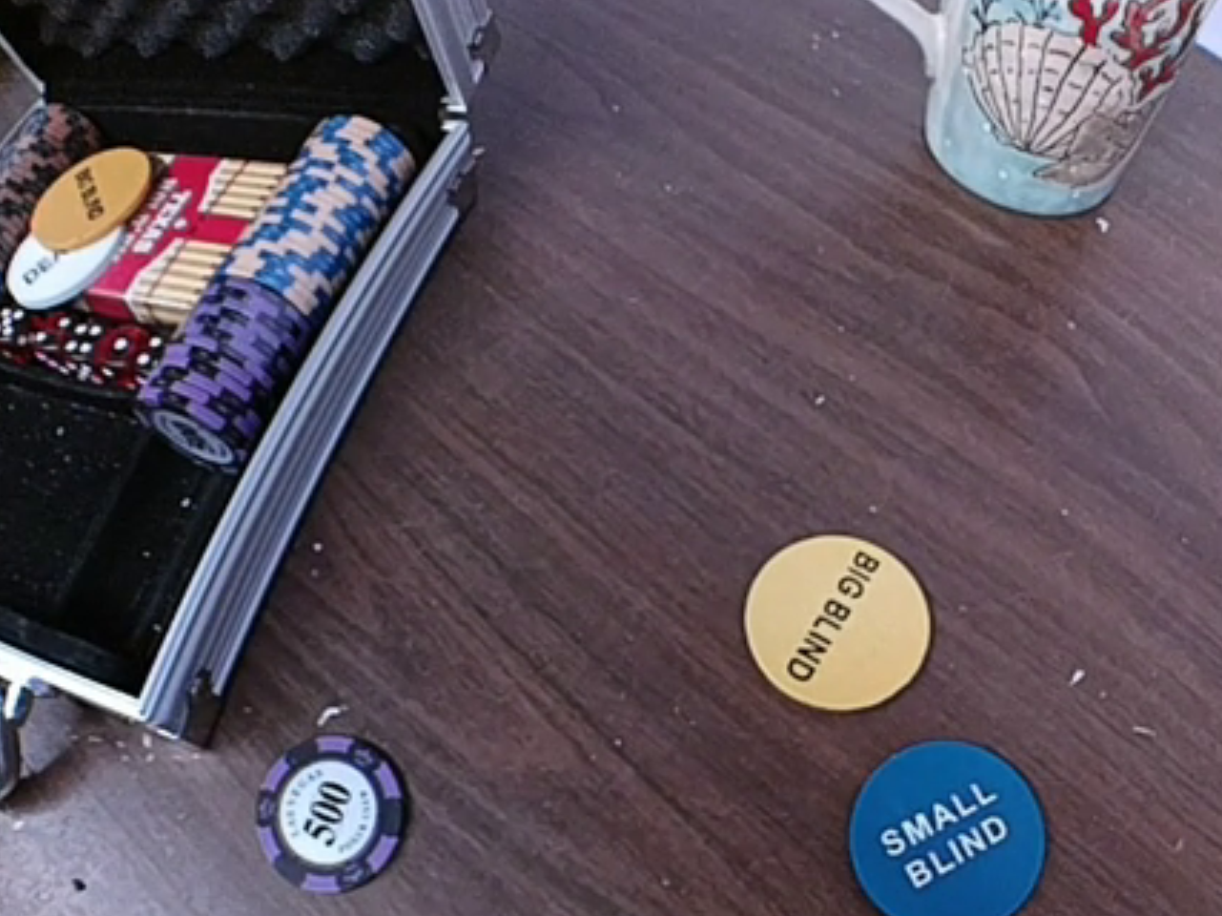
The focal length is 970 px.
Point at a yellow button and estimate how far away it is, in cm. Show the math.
Pixel: (837, 611)
Endpoints: (752, 594), (925, 652)
Size in pixels = √((925 - 752)² + (652 - 594)²) = 182 px
Physical size ≈ 4.7 cm
Depth = focal length · physical size / size in pixels = 970 · 4.7 / 182 = 25.0 cm
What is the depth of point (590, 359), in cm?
27.9
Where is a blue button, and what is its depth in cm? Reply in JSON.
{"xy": [951, 840], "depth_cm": 22.6}
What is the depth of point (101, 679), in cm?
20.4
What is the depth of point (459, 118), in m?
0.27
